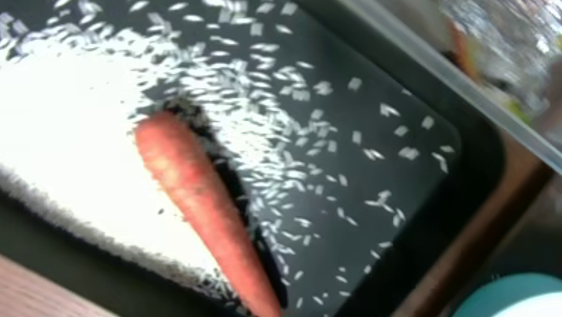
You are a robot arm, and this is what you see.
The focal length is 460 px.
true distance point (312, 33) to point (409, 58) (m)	0.052
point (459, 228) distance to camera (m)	0.231
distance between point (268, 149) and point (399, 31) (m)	0.122
